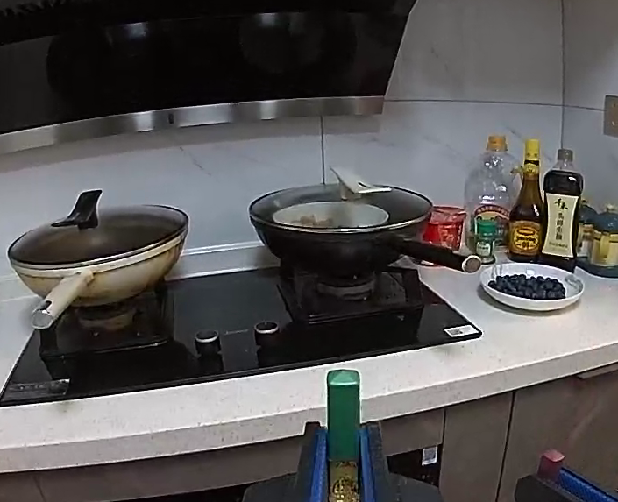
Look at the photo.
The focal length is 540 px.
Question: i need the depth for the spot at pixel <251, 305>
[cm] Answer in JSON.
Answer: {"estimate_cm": 99.0}

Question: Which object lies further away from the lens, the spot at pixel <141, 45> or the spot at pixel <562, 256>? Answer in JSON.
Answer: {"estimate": "spot at pixel <562, 256>"}

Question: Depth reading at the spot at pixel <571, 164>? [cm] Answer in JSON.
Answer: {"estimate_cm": 103.4}

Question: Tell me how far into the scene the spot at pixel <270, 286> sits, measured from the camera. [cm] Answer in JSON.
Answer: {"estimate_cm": 107.4}

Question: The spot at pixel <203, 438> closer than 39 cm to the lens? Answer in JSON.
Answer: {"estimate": false}

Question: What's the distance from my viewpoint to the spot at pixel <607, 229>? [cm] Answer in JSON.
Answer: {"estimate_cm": 105.4}

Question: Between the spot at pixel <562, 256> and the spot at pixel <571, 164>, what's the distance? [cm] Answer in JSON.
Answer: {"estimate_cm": 19.9}

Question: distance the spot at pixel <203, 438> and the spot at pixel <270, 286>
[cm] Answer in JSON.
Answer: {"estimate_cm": 46.0}

